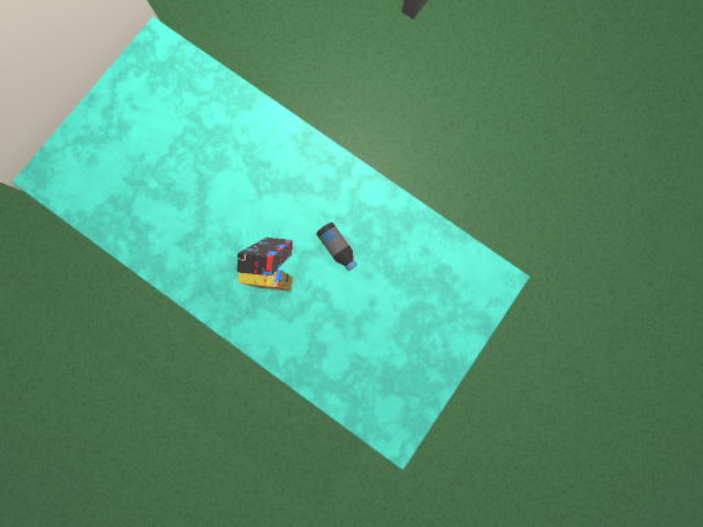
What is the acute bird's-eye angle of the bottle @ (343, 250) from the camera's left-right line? 55 degrees
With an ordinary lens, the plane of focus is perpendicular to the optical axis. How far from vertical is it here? 83 degrees
